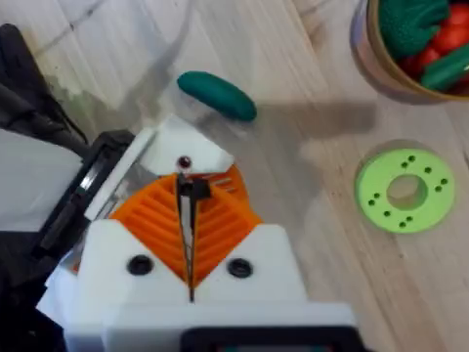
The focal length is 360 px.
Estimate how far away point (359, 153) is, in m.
0.378
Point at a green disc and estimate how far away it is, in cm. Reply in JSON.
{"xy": [409, 214], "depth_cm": 36.0}
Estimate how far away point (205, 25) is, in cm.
38.4
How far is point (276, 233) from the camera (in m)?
0.152
